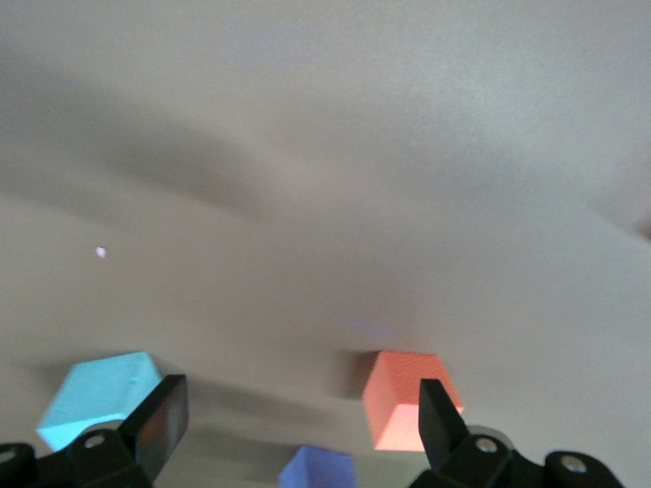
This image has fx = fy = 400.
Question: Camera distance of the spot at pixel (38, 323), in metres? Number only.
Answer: 0.300

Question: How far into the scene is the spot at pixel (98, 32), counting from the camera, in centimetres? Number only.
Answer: 21.3

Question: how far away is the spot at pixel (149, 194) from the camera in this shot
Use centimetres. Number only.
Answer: 26.1

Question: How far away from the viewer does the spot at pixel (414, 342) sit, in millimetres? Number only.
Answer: 362

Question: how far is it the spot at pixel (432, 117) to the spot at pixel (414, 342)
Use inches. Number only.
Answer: 7.9

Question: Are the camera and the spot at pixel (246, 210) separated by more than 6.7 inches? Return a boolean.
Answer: true

